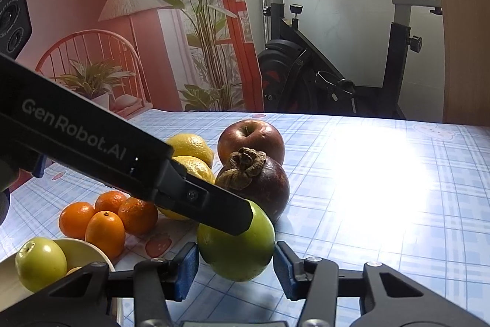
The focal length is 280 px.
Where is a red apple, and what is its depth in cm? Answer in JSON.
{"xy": [257, 135], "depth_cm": 24.8}
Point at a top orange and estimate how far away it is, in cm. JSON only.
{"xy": [110, 201], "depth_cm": 25.5}
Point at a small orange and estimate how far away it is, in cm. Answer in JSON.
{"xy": [139, 215], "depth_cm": 22.6}
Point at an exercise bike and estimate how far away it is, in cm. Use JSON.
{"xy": [300, 80], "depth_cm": 108.7}
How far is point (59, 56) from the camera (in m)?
0.73
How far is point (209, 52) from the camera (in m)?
1.02
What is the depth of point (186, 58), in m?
0.98
